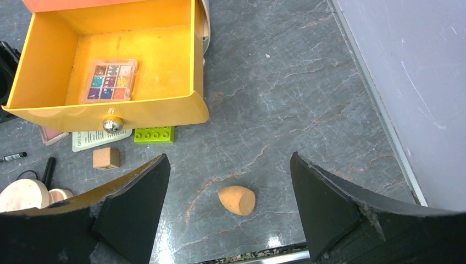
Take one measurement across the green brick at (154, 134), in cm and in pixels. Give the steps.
True size ~ 6.8 cm
Endpoints: (134, 136), (174, 134)
Size in pixels = sqrt((174 - 134)**2 + (136 - 134)**2) = 40 px
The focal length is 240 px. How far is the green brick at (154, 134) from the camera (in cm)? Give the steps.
Depth = focal length * true size / size in pixels = 240 * 6.8 / 40 = 40.8 cm
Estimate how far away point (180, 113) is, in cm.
28.3
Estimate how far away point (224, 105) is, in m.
0.426
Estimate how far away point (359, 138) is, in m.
0.383
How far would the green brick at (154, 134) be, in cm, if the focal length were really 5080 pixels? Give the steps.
Depth = focal length * true size / size in pixels = 5080 * 6.8 / 40 = 863.6 cm
